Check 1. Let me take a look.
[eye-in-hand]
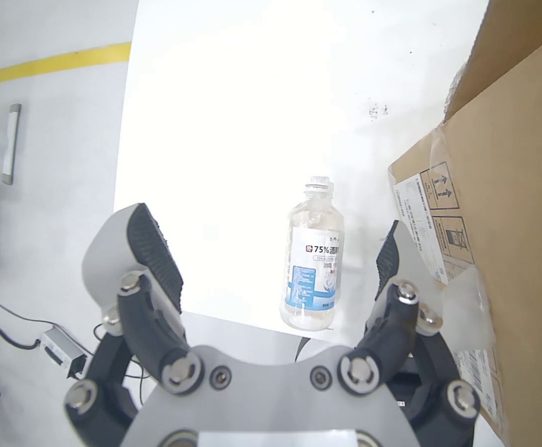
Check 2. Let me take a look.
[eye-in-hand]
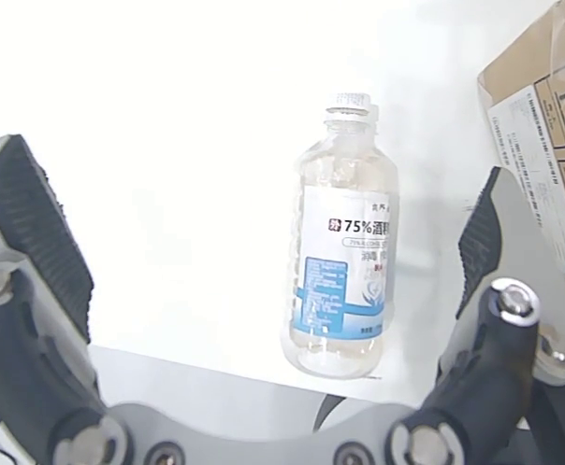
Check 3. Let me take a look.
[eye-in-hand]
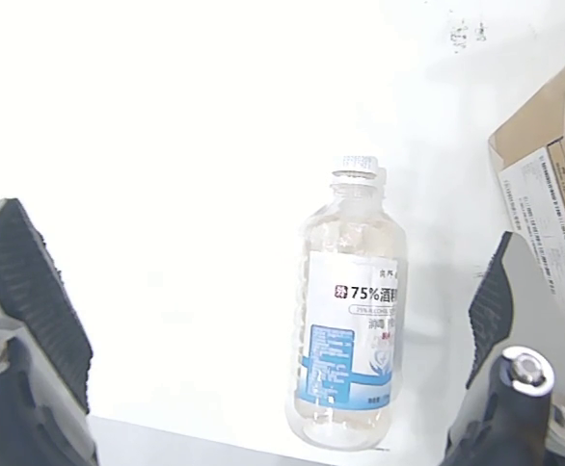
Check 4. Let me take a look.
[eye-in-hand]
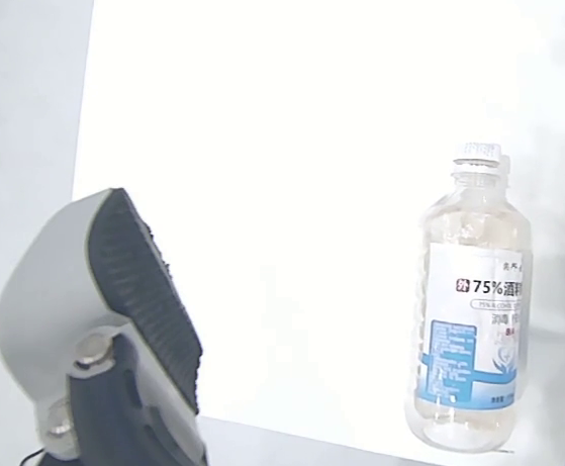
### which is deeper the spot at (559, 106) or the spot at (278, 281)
spot at (278, 281)

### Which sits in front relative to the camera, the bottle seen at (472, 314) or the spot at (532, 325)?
bottle seen at (472, 314)

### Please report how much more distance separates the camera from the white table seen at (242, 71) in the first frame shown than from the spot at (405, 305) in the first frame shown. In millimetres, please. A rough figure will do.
262

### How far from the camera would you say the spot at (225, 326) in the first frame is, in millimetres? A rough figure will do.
1013

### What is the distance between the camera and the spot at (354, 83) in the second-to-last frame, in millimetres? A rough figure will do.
335

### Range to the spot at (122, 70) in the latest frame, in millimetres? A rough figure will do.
431

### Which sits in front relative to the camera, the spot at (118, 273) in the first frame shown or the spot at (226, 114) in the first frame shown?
spot at (118, 273) in the first frame shown

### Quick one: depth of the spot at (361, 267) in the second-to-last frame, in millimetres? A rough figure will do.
273

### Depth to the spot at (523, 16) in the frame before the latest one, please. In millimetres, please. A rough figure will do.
312

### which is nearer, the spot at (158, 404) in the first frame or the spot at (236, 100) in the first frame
spot at (158, 404) in the first frame

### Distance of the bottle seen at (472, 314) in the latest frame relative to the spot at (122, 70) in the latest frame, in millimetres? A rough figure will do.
347

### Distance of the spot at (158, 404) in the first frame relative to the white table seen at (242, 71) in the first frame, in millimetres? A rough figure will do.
392

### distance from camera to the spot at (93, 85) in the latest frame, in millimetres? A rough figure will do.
443

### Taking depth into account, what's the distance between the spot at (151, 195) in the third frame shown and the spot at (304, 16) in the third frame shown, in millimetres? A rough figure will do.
182

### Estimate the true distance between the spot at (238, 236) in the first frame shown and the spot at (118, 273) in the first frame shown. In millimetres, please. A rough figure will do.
269

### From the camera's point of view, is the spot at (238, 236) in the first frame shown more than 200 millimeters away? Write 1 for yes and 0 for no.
1

